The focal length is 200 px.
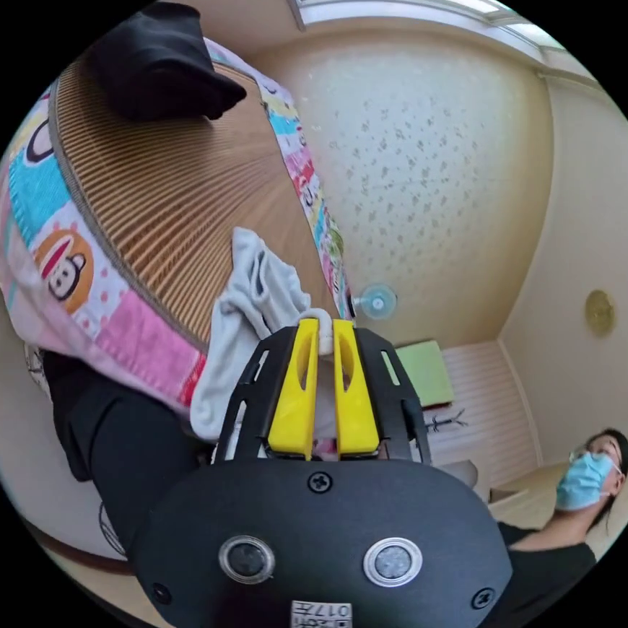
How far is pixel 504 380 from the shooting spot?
2.274m

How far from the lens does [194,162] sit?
1.024 feet

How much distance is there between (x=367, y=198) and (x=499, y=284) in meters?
2.124

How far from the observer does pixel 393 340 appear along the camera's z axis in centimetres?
279.1

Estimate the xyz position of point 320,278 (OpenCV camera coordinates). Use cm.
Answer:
(3.4, -20.5, 116.0)

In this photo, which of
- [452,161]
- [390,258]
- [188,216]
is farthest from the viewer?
[390,258]

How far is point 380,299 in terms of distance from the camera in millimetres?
1992

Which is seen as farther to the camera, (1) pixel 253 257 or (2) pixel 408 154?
(2) pixel 408 154

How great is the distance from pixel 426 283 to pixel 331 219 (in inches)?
52.35

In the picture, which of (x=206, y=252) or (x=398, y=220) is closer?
(x=206, y=252)

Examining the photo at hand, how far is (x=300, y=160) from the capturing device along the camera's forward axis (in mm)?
1103

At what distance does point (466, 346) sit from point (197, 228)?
12.797 feet

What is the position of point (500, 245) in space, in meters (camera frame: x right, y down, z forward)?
(2.098, -0.823, 1.633)

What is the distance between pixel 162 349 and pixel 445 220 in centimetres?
222.0

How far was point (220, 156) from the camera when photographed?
1.290ft

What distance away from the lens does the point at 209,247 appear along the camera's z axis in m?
0.360

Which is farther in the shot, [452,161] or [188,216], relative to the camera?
[452,161]

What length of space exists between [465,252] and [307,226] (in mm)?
1845

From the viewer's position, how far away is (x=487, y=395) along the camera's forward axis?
2263 mm

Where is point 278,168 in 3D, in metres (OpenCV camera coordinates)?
(-0.164, -0.634, 0.758)

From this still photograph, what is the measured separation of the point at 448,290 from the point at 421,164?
1.533m

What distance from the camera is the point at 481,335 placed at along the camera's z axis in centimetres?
270.5

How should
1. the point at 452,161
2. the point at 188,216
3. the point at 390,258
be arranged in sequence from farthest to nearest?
1. the point at 390,258
2. the point at 452,161
3. the point at 188,216
